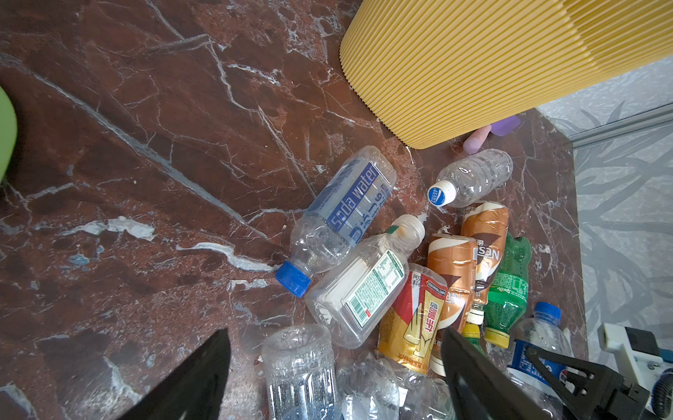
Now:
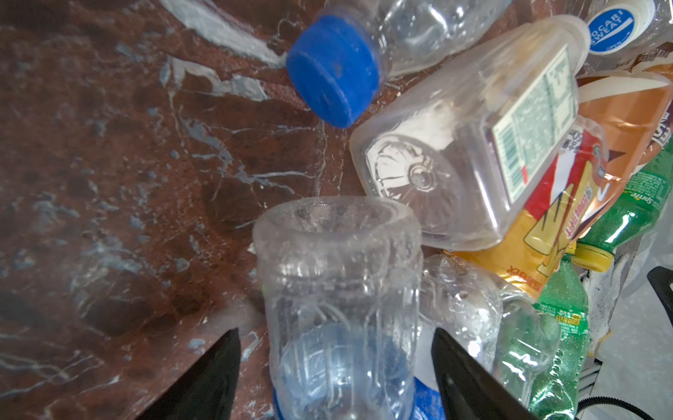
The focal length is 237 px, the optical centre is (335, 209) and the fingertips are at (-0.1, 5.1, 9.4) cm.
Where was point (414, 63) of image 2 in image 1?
[322, 269]
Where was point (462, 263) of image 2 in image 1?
[377, 354]
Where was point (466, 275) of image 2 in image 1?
[376, 362]
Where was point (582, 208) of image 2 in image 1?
[433, 314]
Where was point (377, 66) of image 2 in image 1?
[306, 276]
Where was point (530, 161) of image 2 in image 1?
[370, 306]
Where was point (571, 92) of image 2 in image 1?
[395, 267]
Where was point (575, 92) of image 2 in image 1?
[399, 266]
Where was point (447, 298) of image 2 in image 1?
[361, 377]
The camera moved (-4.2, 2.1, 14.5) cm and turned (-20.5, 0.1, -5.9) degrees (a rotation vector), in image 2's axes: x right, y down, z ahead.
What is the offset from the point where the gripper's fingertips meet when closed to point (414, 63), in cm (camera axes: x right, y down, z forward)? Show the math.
In image 1: (322, 269)
Lens distortion: small, but non-square pixels can throw off triangulation
Estimated depth ≈ 8.7 cm
Right of the camera ≈ 2.9 cm
Down from the camera ≈ -5.0 cm
Offset = (right, down, depth) − fingertips = (2.9, -5.0, 8.7) − (-0.1, 5.1, 9.4) = (3.0, -10.1, -0.7) cm
If I closed now, would that point be between the fingertips? no
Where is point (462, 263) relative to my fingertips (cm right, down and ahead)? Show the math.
In image 1: (377, 354)
Lens distortion: small
With the camera's turn undone = (377, 354) rotated by (20.5, -0.1, 5.9) degrees = (362, 258)
Parallax in x = 362 − 462 = -100 px
Pixels from centre = 362 − 335 = 27 px
Depth = (focal length × move right − pixels from centre × move ahead) / parallax = (237 × (-4.2) − 27 × 14.5) / (-100) = (-995.4 − 391.5) / (-100) = -1386.9 / (-100) = 13.9 cm
Right of the camera ≈ 7.4 cm
Down from the camera ≈ 3.0 cm
Offset = (right, down, depth) − fingertips = (7.4, 3.0, 13.9) − (-0.1, 5.1, 9.4) = (7.5, -2.1, 4.5) cm
If I closed now, would that point be between the fingertips? no
